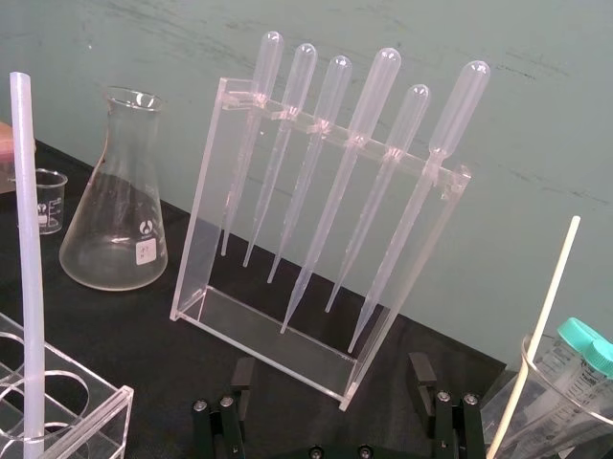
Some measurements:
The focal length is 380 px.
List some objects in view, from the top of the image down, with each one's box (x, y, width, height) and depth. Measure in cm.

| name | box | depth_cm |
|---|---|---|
| clear plastic pipette | [221, 32, 63, 223] | 22.5 |
| clear acrylic pipette rack | [170, 37, 300, 373] | 31.6 |
| clear plastic pipette | [243, 43, 74, 224] | 21.8 |
| clear plastic pipette | [281, 48, 120, 285] | 19.8 |
| clear plastic pipette | [267, 55, 85, 228] | 21.1 |
| clear plastic pipette | [349, 61, 141, 292] | 19.8 |
| clear plastic pipette | [326, 84, 103, 228] | 20.3 |
| glass Erlenmeyer flask | [59, 87, 109, 204] | 29.1 |
| small glass beaker | [35, 168, 33, 66] | 32.6 |
| large clear beaker | [484, 336, 129, 123] | 21.9 |

